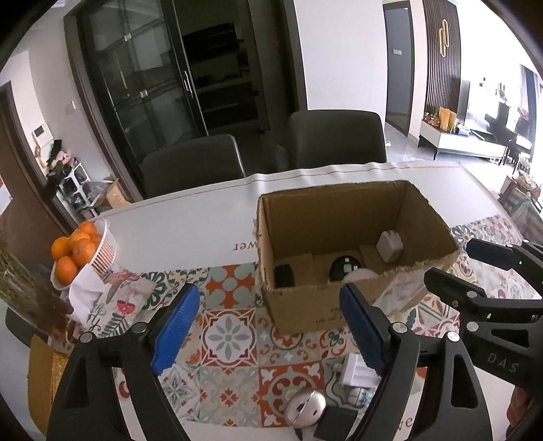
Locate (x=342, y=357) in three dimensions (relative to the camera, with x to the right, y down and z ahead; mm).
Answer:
(107, 185, 250)

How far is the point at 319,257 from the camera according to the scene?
0.371m

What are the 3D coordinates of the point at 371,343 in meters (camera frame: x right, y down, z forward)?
(0.043, 0.047, 0.070)

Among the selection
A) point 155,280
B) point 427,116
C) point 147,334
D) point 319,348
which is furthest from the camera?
point 427,116

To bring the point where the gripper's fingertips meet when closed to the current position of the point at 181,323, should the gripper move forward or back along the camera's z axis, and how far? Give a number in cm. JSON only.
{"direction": "back", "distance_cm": 4.1}

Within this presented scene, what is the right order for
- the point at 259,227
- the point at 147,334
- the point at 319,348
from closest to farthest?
the point at 147,334
the point at 259,227
the point at 319,348

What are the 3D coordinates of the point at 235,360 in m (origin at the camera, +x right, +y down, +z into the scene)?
(-0.052, 0.197, 0.271)

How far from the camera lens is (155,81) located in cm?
100.5

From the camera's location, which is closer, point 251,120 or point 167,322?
point 167,322

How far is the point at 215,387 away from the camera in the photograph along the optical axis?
242 millimetres

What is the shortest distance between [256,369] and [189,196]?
1.625 ft

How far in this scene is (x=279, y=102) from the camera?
1324 mm

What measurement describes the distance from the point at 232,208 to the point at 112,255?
14.12 inches

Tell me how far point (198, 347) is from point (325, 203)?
30.3 cm

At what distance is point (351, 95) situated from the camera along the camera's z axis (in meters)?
1.099

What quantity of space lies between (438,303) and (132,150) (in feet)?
6.445

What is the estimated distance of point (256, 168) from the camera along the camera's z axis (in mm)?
1973

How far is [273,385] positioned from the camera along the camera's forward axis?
0.238 meters

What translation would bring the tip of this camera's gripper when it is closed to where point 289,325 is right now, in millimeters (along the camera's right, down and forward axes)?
(27, 89, 121)

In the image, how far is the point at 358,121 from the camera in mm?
651

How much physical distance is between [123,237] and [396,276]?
649 mm

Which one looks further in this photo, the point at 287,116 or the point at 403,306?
the point at 287,116

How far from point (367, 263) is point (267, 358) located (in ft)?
0.757

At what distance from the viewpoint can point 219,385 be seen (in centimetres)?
24.4

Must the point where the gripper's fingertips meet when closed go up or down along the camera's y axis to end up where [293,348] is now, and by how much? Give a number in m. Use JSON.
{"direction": "down", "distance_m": 0.141}

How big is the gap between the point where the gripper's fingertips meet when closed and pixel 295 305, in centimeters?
8.7
